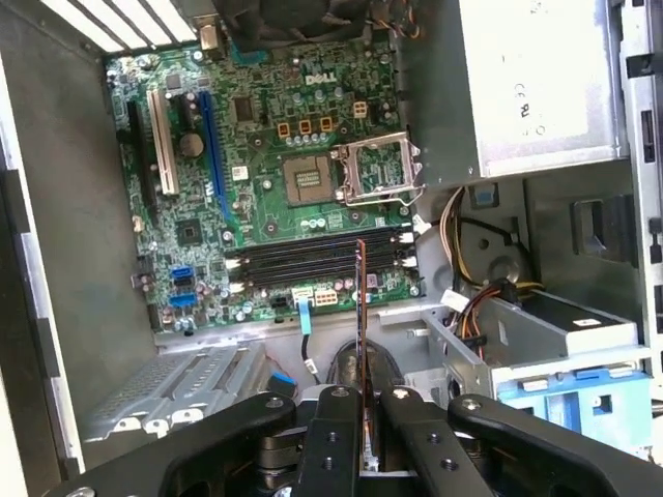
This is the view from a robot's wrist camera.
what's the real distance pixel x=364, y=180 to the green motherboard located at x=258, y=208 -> It's about 10cm.
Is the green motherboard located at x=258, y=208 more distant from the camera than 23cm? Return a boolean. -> True
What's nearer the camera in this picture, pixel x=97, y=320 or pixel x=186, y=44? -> Pixel x=97, y=320 is nearer.
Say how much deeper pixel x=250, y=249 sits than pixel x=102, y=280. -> Around 5cm, I think.
